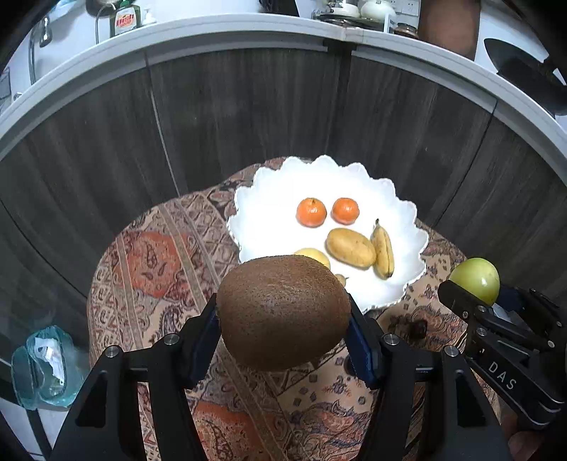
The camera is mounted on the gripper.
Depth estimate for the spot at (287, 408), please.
7.5 in
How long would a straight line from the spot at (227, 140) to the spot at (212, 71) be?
6.4 in
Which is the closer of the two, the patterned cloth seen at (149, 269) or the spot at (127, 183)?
the patterned cloth seen at (149, 269)
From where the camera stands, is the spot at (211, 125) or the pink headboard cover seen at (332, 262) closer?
pink headboard cover not found
